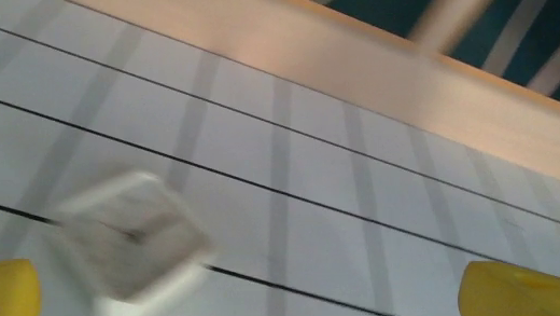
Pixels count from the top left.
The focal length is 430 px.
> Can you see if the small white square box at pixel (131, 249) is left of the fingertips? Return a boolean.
True
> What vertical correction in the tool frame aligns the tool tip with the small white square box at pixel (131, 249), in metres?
0.13 m down.
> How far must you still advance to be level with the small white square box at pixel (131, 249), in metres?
0.15 m.
